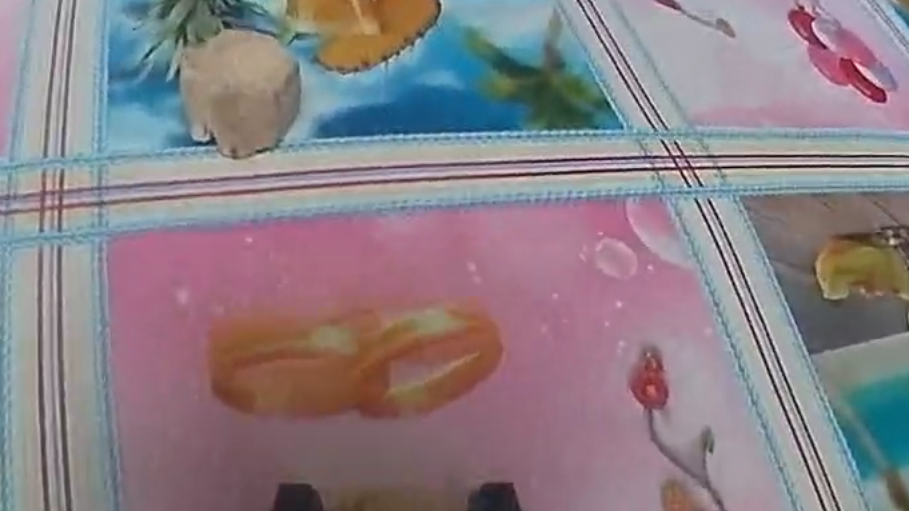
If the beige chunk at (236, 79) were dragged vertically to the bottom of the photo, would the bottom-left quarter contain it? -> Yes.
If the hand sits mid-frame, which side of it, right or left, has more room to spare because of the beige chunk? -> Right.
